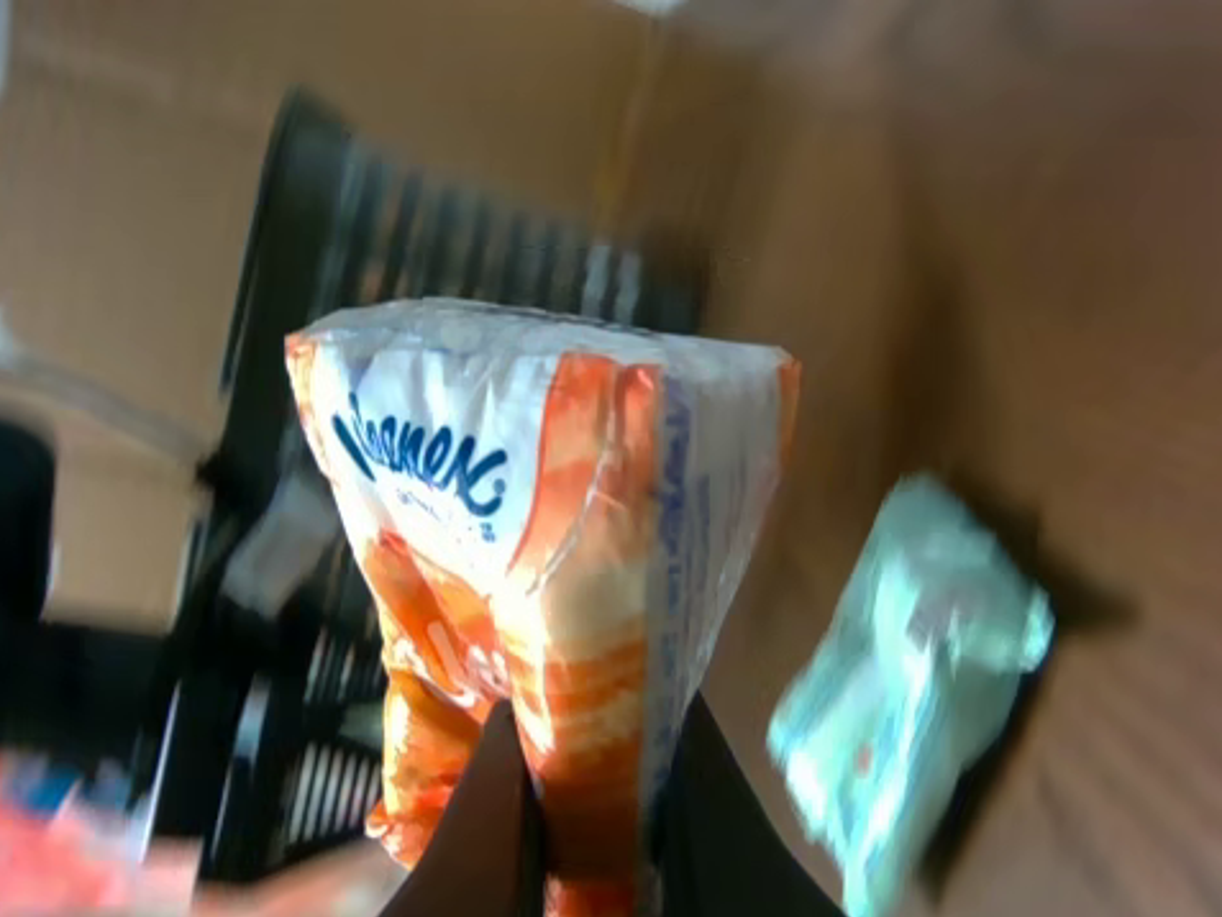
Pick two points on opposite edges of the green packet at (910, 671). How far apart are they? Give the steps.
True span ≈ 11.4 cm
Opposite edges: (812, 838), (990, 536)
Apparent span = √((990 − 812)² + (838 − 536)²) = 351 px
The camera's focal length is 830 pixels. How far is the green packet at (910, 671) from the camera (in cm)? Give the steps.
Depth = focal length × true span ÷ apparent span = 830 × 11.4 ÷ 351 = 27.0 cm
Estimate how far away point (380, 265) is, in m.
0.495
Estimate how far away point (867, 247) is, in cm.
37.1
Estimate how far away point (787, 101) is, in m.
0.486
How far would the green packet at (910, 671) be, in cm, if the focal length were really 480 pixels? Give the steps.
Depth = focal length × true span ÷ apparent span = 480 × 11.4 ÷ 351 = 15.6 cm
